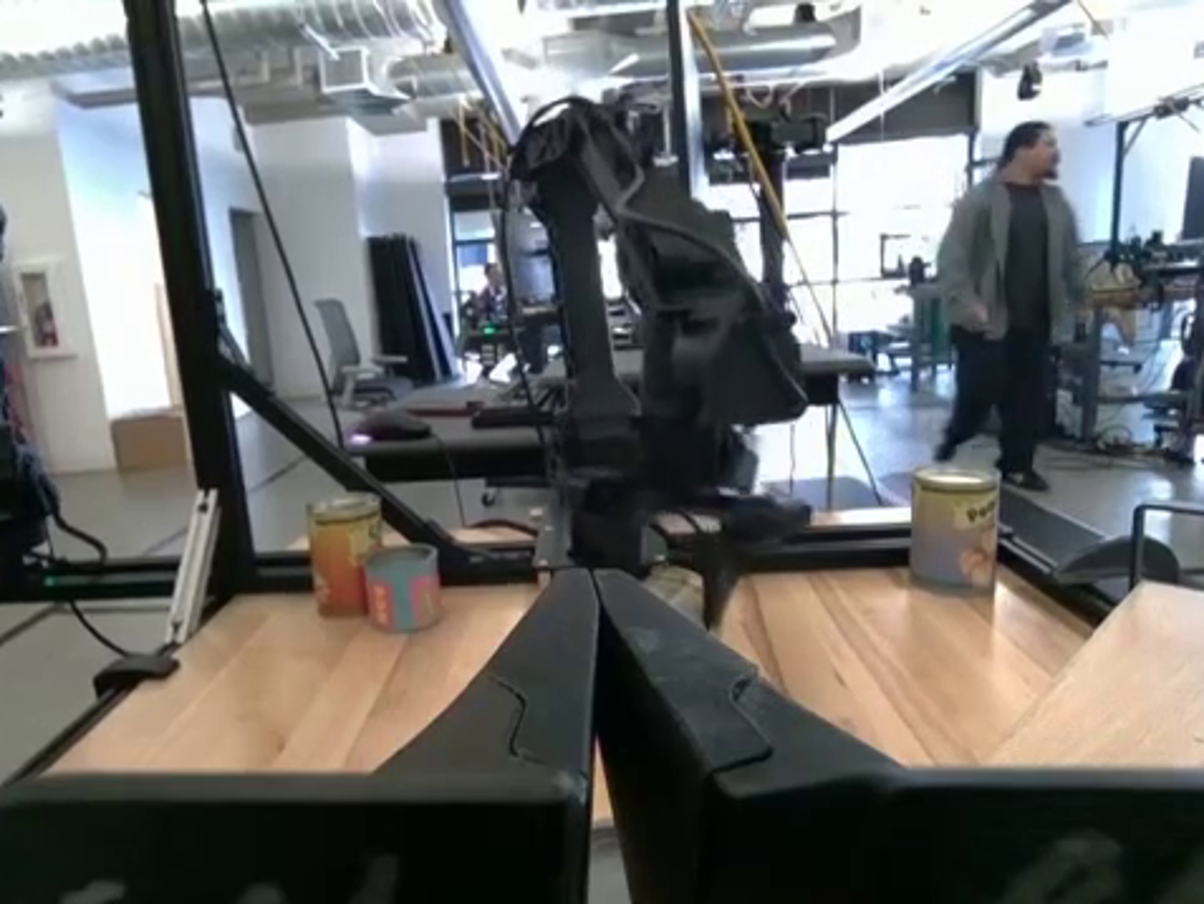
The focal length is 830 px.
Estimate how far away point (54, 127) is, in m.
4.808
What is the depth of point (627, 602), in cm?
9.6
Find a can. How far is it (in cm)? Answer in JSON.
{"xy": [957, 491], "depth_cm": 66.6}
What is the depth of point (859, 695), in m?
0.539
